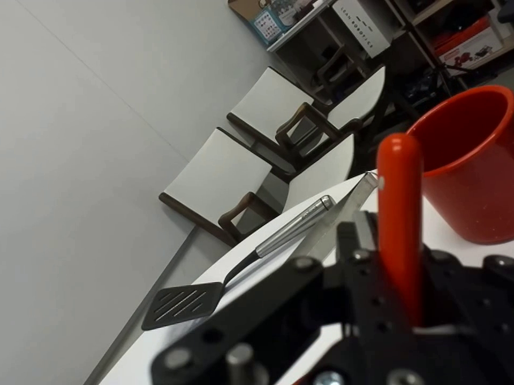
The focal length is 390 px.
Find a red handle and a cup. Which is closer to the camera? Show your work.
Red handle: at (398, 156), depth ≈ 11.3 cm
Cup: at (491, 189), depth ≈ 25.0 cm
Comparison: 11.3 < 25.0
Closer: red handle
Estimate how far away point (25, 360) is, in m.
1.148
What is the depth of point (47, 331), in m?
1.206
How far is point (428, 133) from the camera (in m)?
0.318
